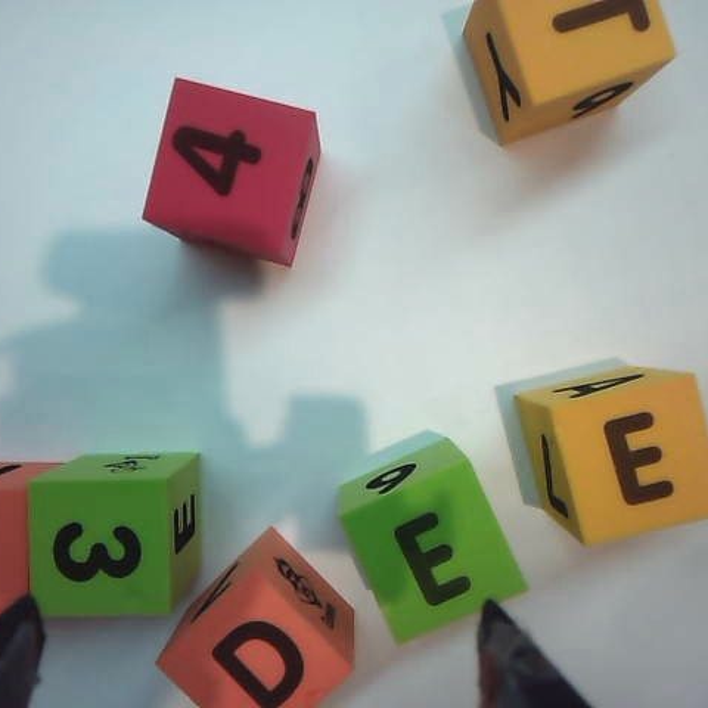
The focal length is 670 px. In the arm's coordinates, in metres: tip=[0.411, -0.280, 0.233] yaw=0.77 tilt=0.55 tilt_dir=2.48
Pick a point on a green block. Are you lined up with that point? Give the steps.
Green block: pixel (418, 516)
Going straight down, the gripper lands at: (334, 460)
Error right in the picture ≈ 0.033 m
Error up in the picture ≈ -0.012 m
Picture right, in the arm's axes = (cos(yaw), sin(yaw)) = (cos(0.77), sin(0.77)) = (0.718, 0.696)
Picture up, in the arm's axes = (-sin(yaw), cos(yaw)) = (-0.696, 0.718)
Move = error right × picture right + error up × picture up = 0.033 × (0.718, 0.696) + (-0.012) × (-0.696, 0.718) = (0.032, 0.014) m
Target = tip + move = (0.411, -0.280) + (0.032, 0.014) = (0.443, -0.266) m
Length of the move = √(0.032² + 0.014²) = 0.035 m
Lined up (within 0.02 m)? 0.035 ≥ 0.02, so no
